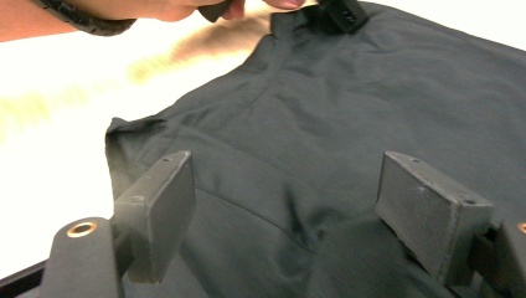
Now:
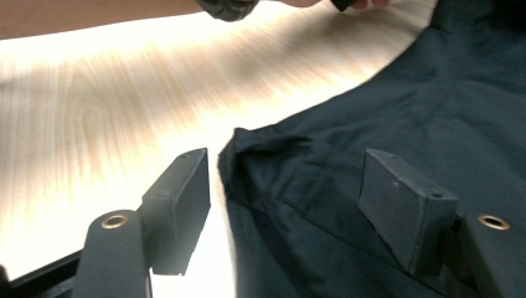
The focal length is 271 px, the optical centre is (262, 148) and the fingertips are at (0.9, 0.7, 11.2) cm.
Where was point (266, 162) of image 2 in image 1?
[135, 139]
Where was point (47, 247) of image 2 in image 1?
out of view
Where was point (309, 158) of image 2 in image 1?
[164, 133]
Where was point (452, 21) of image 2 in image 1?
[279, 29]
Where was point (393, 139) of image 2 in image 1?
[230, 116]
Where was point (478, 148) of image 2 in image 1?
[282, 116]
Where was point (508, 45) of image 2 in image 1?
[318, 44]
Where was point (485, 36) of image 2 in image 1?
[304, 39]
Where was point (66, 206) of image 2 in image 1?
out of view
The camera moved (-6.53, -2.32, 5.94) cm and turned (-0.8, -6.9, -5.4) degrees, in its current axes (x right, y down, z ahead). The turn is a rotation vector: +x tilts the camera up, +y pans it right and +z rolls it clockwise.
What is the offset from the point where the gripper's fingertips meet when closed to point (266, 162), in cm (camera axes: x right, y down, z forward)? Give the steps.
Match in image 1: (135, 139)
Lens distortion: small
Corrected for the turn = (135, 139) rotated by (0.8, 6.9, 5.4) degrees = (174, 126)
Disparity in x = 174 - 266 = -92 px
Pixels from centre = 174 - 262 = -88 px
Depth = (focal length * move right - pixels from centre * move ahead) / disparity = (271 * (-6.53) - (-88) * 5.94) / (-92) = (-1769.63 - (-522.72)) / (-92) = -1246.91 / (-92) = 13.6 cm
Right of the camera = (x - centre x) * depth / focal length = (266 - 262) * 13.6 / 271 = 0.2 cm
Down from the camera = (y - centre y) * depth / focal length = (162 - 148) * 13.6 / 271 = 0.7 cm
Offset = (right, down, depth) - fingertips = (0.2, 0.7, 13.6) - (0.9, 0.7, 11.2) = (-0.7, 0.0, 2.4) cm
Between the fingers? no
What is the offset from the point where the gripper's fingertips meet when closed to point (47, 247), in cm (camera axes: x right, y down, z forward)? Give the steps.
Match in image 1: out of view, so can't triangulate
Depth ~ 13.3 cm
Right of the camera ~ -10.7 cm
Down from the camera ~ 4.9 cm
Offset = (right, down, depth) - fingertips = (-10.7, 4.9, 13.3) - (0.9, 0.7, 11.2) = (-11.6, 4.2, 2.1) cm
Between the fingers? no
